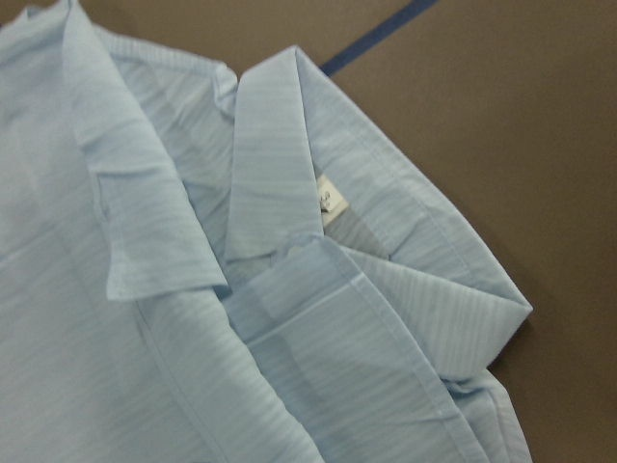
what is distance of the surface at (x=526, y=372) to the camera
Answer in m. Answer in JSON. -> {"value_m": 0.215}
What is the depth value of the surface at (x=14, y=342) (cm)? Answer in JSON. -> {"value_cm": 29.7}
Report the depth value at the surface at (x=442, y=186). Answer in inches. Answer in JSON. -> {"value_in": 9.5}
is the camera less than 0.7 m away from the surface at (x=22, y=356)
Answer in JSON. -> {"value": true}
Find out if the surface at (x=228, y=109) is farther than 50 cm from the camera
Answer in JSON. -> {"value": false}
